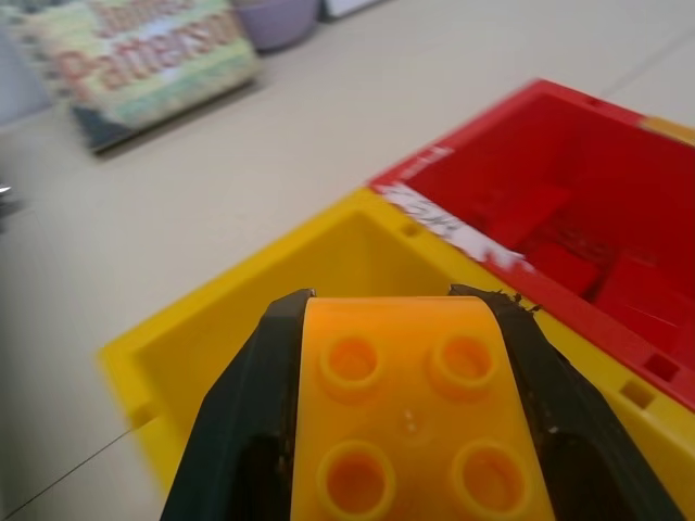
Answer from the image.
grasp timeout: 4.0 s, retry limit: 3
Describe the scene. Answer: A yellow bin and a red bin sit side by side on a pale surface, with torn white paper stuck to the red bin's rim. A book and a purple container are blurred in the background. In the foreground, dark gripper fingers hold an orange studded piece above the yellow bin.
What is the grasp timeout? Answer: 4.0 s
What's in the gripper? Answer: The gripper is holding an orange plastic block with round studs.
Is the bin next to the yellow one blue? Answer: No, it's red.
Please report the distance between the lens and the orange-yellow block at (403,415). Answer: 2.5 inches
